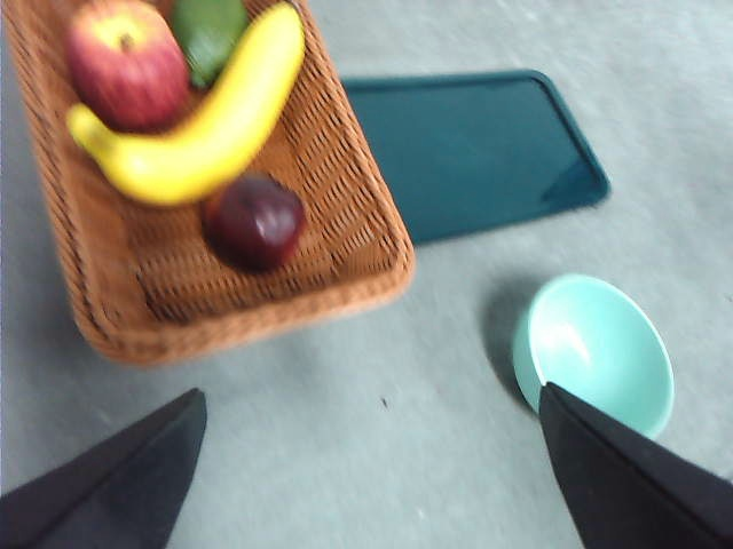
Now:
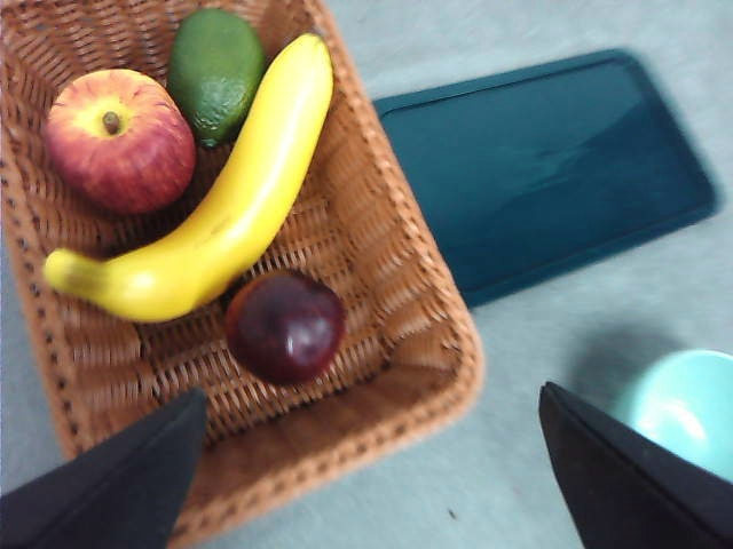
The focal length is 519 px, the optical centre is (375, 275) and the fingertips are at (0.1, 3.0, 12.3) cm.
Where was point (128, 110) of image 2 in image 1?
[139, 30]
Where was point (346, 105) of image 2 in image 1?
[312, 63]
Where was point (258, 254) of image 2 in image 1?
[234, 172]
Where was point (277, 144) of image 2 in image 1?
[256, 81]
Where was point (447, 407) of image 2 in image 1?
[384, 289]
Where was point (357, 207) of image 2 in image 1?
[317, 146]
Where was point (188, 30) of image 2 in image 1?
out of view
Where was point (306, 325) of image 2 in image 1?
[276, 210]
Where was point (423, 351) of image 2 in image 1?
[365, 256]
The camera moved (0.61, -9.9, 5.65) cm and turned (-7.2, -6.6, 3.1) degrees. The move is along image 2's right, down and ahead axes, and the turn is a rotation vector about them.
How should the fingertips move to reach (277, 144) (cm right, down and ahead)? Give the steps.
In image 1: (256, 81)
Lens distortion: small
Without the rotation = (256, 81) rotated by (7.2, 6.6, -3.1) degrees = (300, 13)
Parallax in y = 13 - 144 = -131 px
Pixels from centre = 13 - 275 = -262 px
Depth = (focal length * move down - pixels from centre * move ahead) / parallax = (519 * (-9.9) - (-262) * 5.65) / (-131) = (-5138.1 - (-1480.3)) / (-131) = -3657.8 / (-131) = 27.9 cm
Right of the camera = (x - centre x) * depth / focal length = (277 - 375) * 27.9 / 519 = -5.3 cm
Down from the camera = (y - centre y) * depth / focal length = (144 - 275) * 27.9 / 519 = -7.0 cm
From the fingertips = (right, down, depth) - fingertips = (-5.3, -7.0, 27.9) - (0.1, 3.0, 12.3) = (-5.4, -10.0, 15.6) cm
Would closing now pinch that exact spot? no
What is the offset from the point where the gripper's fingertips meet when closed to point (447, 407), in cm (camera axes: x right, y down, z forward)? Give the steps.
In image 1: (384, 289)
Lens distortion: small
Without the rotation = (384, 289) rotated by (7.2, 6.6, -3.1) degrees = (443, 221)
Parallax in y = 221 - 407 = -186 px
Pixels from centre = 221 - 275 = -54 px
Depth = (focal length * move down - pixels from centre * move ahead) / parallax = (519 * (-9.9) - (-54) * 5.65) / (-186) = (-5138.1 - (-305.1)) / (-186) = -4833 / (-186) = 26.0 cm
Right of the camera = (x - centre x) * depth / focal length = (447 - 375) * 26.0 / 519 = 3.6 cm
Down from the camera = (y - centre y) * depth / focal length = (407 - 275) * 26.0 / 519 = 6.6 cm
From the fingertips = (right, down, depth) - fingertips = (3.6, 6.6, 26.0) - (0.1, 3.0, 12.3) = (3.5, 3.6, 13.7) cm
Would closing now pinch that exact spot? no
